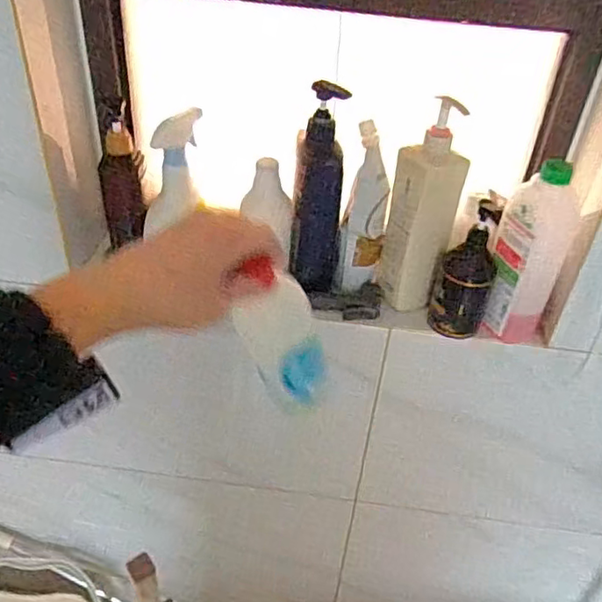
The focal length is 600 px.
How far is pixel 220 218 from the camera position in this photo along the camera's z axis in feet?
1.297

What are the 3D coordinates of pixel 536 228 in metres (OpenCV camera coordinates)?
(0.274, -0.084, 0.692)

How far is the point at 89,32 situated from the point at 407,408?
89.5cm

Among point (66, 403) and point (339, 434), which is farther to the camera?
point (339, 434)

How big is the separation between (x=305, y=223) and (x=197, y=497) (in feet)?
2.552

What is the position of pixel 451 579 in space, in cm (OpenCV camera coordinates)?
(32.3, 59.8, 127.7)

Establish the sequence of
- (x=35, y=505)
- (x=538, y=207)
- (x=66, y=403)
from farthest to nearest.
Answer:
(x=35, y=505) → (x=538, y=207) → (x=66, y=403)

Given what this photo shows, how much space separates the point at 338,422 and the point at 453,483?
272 mm

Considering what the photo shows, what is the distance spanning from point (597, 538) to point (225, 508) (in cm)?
74.6

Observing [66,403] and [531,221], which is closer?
[66,403]

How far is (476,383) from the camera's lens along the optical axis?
3.877ft

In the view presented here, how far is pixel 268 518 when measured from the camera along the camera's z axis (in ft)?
4.309

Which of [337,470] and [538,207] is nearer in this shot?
[538,207]

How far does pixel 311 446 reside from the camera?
1309mm

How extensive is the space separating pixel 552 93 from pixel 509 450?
72.0 cm

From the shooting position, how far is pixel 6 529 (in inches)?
48.03

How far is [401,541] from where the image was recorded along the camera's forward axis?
1.300m

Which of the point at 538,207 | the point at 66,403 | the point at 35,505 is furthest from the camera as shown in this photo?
the point at 35,505

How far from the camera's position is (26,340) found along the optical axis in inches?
13.76

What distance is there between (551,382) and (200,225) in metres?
0.918

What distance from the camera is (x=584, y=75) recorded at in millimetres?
728

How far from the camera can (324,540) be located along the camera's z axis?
1310 millimetres

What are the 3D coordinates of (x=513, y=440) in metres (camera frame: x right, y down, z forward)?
(0.422, 0.278, 1.182)
